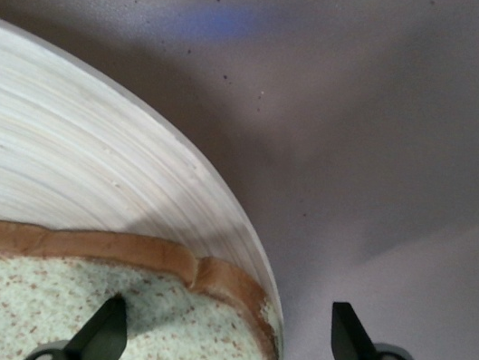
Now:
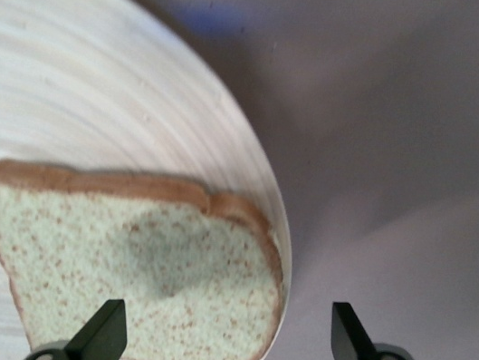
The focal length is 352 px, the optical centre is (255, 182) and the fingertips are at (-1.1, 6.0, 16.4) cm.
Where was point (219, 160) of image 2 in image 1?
[199, 229]
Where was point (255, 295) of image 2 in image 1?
out of view
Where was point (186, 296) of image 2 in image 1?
out of view
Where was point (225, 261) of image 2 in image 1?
[211, 338]
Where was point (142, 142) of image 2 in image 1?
[114, 208]
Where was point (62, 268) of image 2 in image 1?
[37, 335]
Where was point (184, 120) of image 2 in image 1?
[157, 189]
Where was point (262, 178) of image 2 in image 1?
[247, 247]
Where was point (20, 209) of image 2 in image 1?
out of view
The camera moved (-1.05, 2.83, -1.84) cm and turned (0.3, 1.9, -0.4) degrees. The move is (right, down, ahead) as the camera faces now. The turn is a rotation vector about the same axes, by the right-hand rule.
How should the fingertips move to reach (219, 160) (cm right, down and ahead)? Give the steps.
Match in image 1: (199, 229)
Lens distortion: small
Without the rotation = (199, 229) rotated by (-0.3, -1.9, 0.4) degrees = (187, 231)
Disparity in y = 231 − 160 = 71 px
Pixels from centre = 231 − 182 = 49 px
Depth = (focal length × move down − pixels from centre × move ahead) ÷ disparity = (352 × 2.83 − 49 × (-1.84)) ÷ 71 = (996.16 − (-90.16)) ÷ 71 = 1086.32 ÷ 71 = 15.3 cm
Right of the camera = (x − centre x) × depth ÷ focal length = (219 − 255) × 15.3 ÷ 352 = -1.6 cm
Down from the camera = (y − centre y) × depth ÷ focal length = (160 − 182) × 15.3 ÷ 352 = -1.0 cm
From the fingertips = (right, down, depth) − fingertips = (-1.6, -1.0, 15.3) − (-1.1, 6.0, 16.4) = (-0.5, -7.0, -1.1) cm
Is that point where the fingertips would close? no
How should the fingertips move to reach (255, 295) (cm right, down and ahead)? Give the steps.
Match in image 1: out of view, so can't triangulate
Estimated depth ≈ 16.5 cm
Right of the camera = (x − centre x) × depth ÷ focal length = (255 − 255) × 16.5 ÷ 352 = 0.0 cm
Down from the camera = (y − centre y) × depth ÷ focal length = (295 − 182) × 16.5 ÷ 352 = 5.3 cm
From the fingertips = (right, down, depth) − fingertips = (0.0, 5.3, 16.5) − (-1.1, 6.0, 16.4) = (1.1, -0.7, 0.1) cm
Is that point where the fingertips would close? yes
